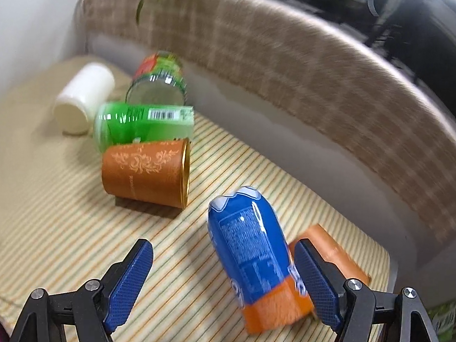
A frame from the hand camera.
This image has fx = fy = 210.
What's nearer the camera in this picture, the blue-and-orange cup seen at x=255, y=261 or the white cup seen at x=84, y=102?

The blue-and-orange cup

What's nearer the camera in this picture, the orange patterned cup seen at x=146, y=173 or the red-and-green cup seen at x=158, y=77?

The orange patterned cup

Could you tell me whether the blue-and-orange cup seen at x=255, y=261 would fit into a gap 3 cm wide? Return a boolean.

False

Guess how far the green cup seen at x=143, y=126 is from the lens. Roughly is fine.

Approx. 22 cm

